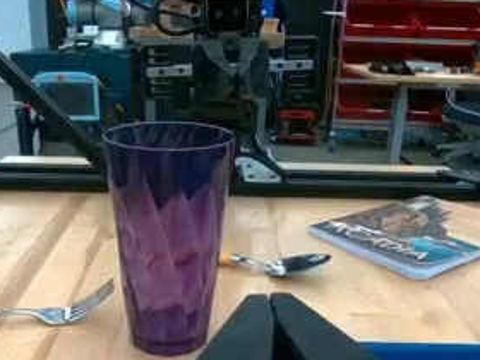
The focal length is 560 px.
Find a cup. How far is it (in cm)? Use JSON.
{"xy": [168, 156], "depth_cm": 33.9}
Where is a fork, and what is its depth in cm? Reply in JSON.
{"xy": [66, 314], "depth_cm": 44.8}
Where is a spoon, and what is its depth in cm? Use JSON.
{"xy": [290, 266], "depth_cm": 52.2}
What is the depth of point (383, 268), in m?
0.547
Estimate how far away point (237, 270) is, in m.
0.537
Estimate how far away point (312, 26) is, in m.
3.957
